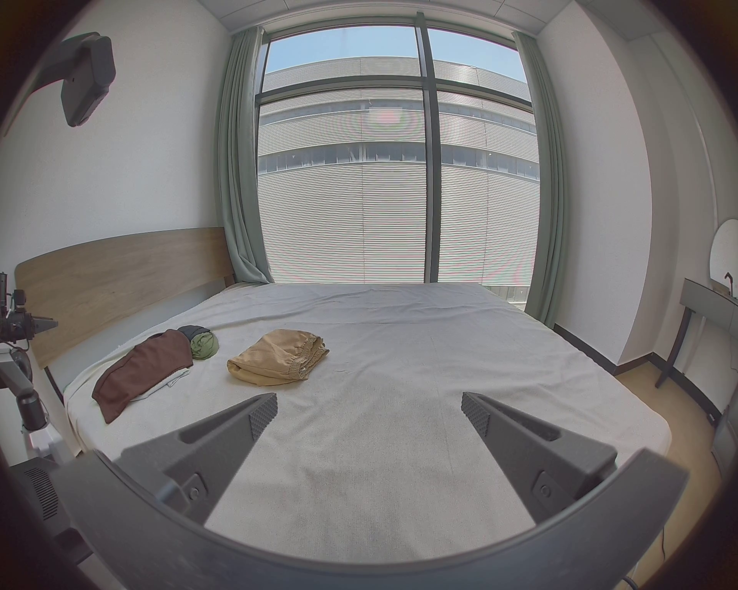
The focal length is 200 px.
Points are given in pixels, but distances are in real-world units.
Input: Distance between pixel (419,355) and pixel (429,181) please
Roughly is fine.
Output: 127 cm
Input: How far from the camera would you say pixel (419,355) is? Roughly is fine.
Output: 59 cm
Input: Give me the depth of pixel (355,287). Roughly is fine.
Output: 135 cm
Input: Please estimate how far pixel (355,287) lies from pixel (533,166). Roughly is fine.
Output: 177 cm
